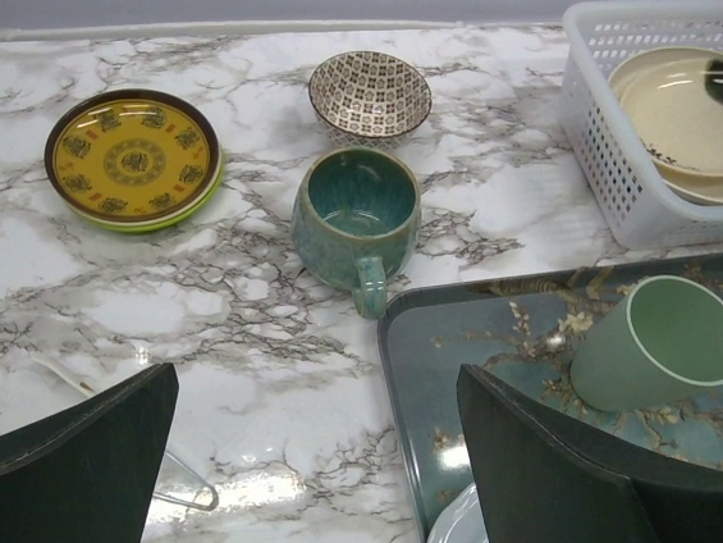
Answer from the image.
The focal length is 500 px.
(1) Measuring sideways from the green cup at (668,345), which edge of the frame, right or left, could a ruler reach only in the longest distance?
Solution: left
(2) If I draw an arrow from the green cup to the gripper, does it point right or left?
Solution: left
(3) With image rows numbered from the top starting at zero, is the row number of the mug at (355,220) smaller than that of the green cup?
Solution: yes
